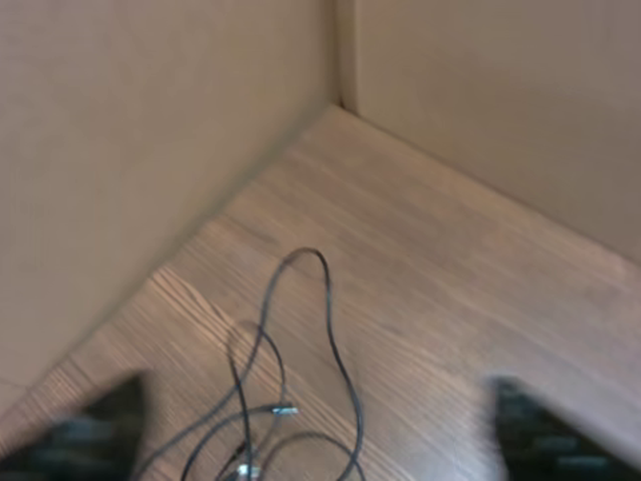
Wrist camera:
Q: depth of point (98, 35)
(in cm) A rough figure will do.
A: 41cm.
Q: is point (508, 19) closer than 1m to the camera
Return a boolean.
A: True
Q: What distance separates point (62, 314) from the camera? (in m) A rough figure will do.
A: 0.54m.
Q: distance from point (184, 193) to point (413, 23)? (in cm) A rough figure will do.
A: 37cm.
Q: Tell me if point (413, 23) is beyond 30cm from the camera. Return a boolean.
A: True
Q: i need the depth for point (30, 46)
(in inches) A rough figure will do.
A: 14in.
